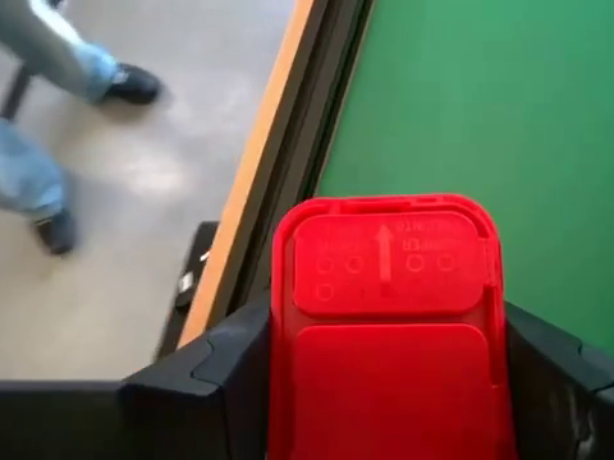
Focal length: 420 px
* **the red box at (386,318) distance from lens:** 7.6 cm
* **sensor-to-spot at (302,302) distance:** 7.9 cm
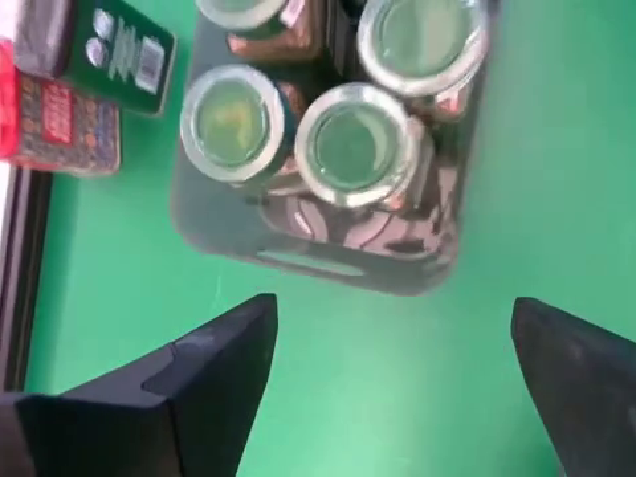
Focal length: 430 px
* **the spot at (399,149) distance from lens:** 14.7 cm
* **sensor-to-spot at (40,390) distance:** 35.0 cm
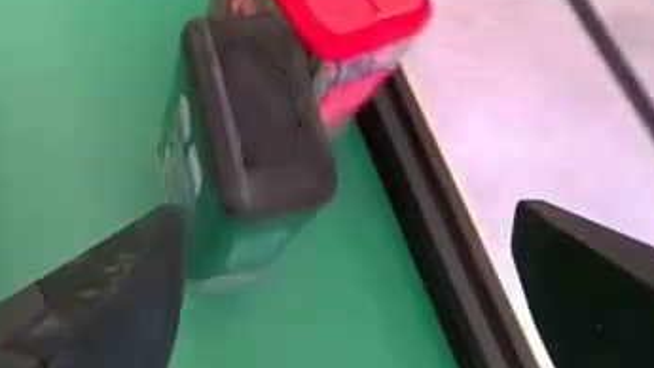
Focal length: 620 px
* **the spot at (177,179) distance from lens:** 20.1 cm
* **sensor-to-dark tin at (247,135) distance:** 15.7 cm
